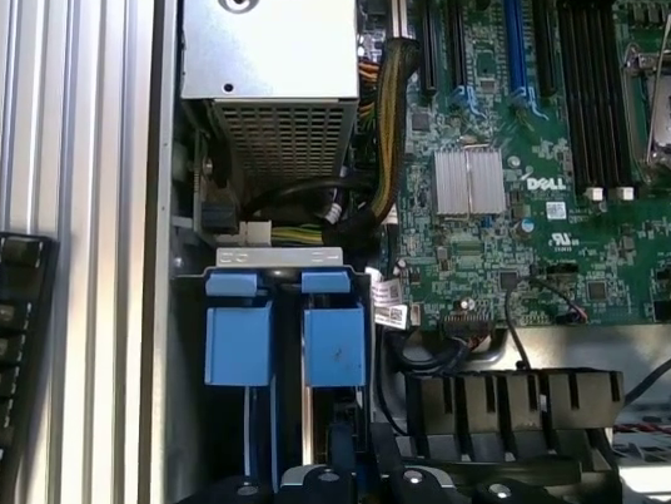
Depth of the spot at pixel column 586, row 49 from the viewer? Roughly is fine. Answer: 0.34 metres
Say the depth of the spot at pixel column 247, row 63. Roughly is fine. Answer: 0.17 metres
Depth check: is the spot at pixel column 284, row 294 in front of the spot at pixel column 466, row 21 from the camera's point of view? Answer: Yes
